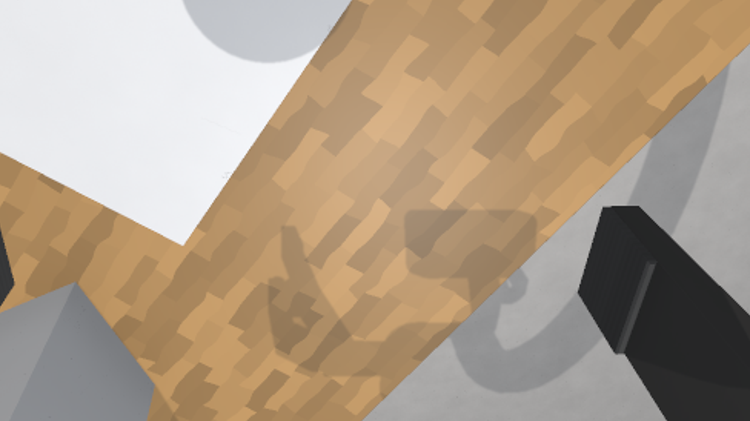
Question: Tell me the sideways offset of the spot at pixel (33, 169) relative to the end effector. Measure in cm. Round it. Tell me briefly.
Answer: Roughly 13 cm left.

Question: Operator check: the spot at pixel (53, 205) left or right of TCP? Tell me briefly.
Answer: Left, as far as I can tell.

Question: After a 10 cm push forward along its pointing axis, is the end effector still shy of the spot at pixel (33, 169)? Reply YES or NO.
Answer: YES

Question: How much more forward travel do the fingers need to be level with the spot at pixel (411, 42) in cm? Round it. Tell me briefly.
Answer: About 19 cm along the axis.

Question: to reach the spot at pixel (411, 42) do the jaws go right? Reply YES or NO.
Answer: YES

